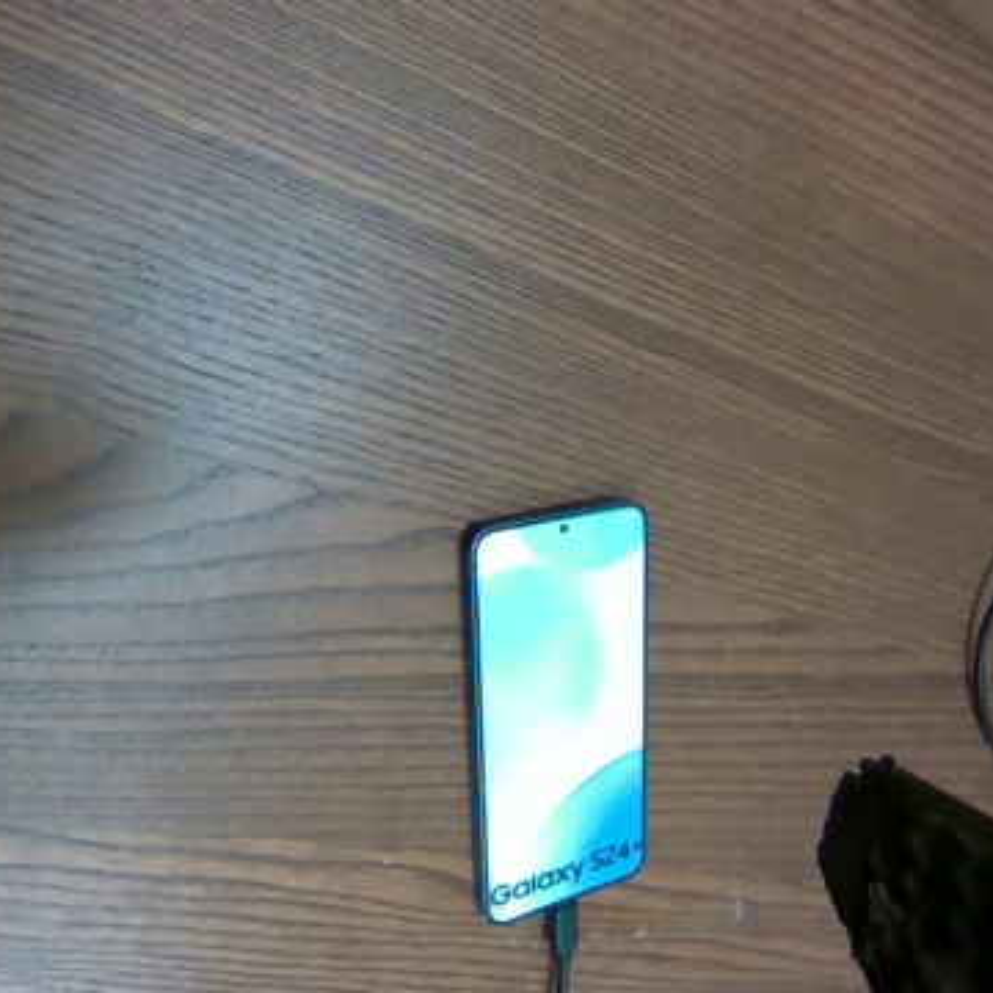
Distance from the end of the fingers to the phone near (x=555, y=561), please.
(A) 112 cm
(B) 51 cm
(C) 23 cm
(C) 23 cm

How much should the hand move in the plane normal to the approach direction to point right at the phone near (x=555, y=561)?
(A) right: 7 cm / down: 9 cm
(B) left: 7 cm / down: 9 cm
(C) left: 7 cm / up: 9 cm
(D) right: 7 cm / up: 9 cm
(A) right: 7 cm / down: 9 cm

